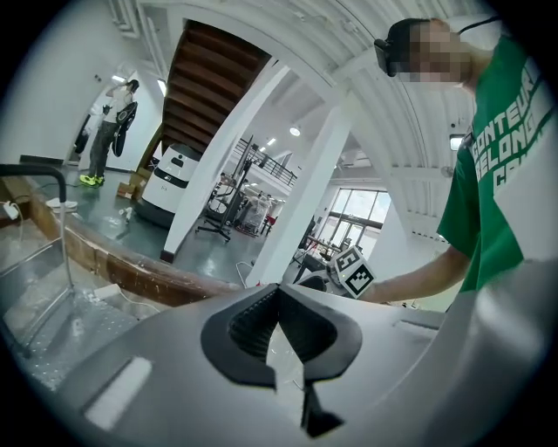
please estimate depth for the spot at pixel 295,241
Give it in feet. A rough figure will do. Don't use digits.
four feet
Is the spot at pixel 214,260 nearer the camera than the spot at pixel 238,217, or is it the reverse?
the spot at pixel 214,260
Can you tell how far the spot at pixel 240,174 is from the camera (feet)? A rough figure will do. Don't use digits.
seven feet
Let me know the depth of the spot at pixel 370,118. Give it in feet. A rough figure will do. Don't use digits.
four feet
